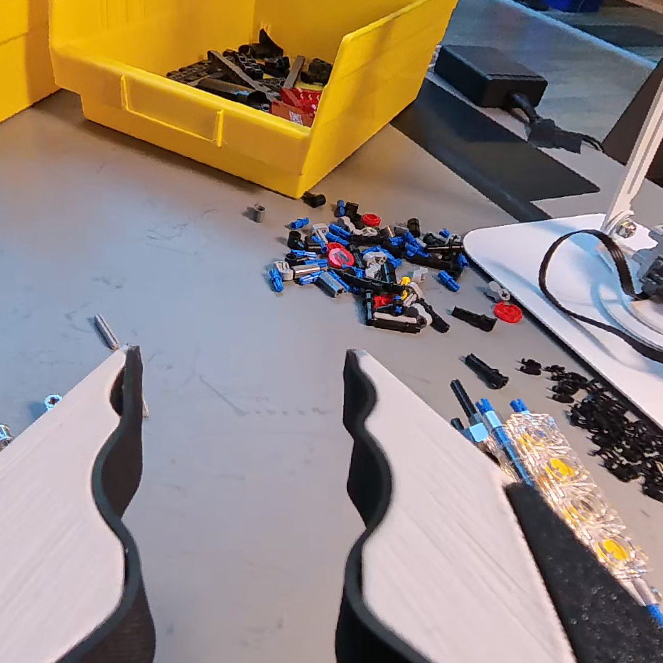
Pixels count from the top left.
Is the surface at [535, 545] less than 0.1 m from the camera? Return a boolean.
True
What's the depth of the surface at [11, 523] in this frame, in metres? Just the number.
0.075
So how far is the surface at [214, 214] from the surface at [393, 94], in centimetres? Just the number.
22.2
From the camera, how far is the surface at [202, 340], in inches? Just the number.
11.1
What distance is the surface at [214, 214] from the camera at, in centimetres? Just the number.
37.8
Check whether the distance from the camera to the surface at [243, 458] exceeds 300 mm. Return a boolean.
False
